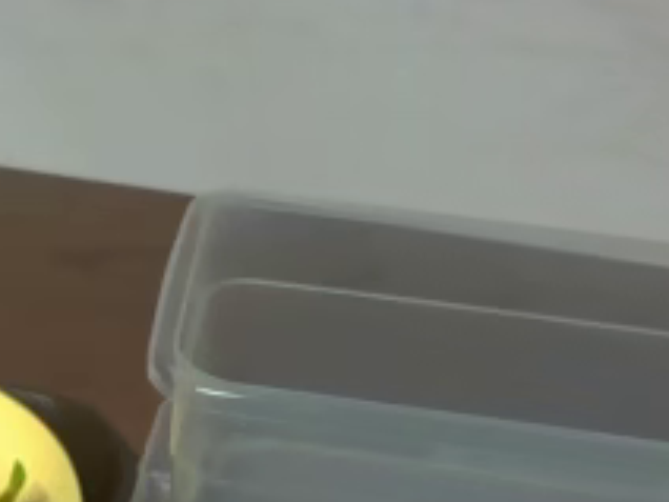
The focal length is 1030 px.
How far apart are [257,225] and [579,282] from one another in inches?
4.67

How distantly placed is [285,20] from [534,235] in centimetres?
25.1

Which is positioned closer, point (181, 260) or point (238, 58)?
point (181, 260)

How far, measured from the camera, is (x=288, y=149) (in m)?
0.61

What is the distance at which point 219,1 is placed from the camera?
57.8 cm

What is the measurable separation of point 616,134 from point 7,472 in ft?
1.31

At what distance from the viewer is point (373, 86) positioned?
1.960 feet

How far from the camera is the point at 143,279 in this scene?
20.41 inches

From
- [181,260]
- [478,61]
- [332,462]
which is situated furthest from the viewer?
[478,61]

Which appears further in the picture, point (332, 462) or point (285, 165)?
point (285, 165)

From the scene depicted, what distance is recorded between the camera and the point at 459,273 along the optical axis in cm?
38.2

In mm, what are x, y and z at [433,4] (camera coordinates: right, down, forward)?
(51, -132, 578)

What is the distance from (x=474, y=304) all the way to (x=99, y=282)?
20.7 centimetres

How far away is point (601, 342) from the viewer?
393 mm

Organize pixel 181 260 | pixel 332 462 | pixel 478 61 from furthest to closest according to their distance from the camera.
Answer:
pixel 478 61, pixel 181 260, pixel 332 462

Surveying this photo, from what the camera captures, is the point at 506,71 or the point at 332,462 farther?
the point at 506,71

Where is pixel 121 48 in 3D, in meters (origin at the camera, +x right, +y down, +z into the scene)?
(-0.124, -0.116, 0.590)

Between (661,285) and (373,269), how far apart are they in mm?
103

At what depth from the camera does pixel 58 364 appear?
436 mm

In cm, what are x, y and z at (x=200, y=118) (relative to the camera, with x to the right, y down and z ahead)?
(-8.0, -7.7, 60.6)

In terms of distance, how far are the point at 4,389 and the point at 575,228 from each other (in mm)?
361

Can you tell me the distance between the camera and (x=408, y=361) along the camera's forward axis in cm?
39.1

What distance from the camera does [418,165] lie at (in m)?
0.62
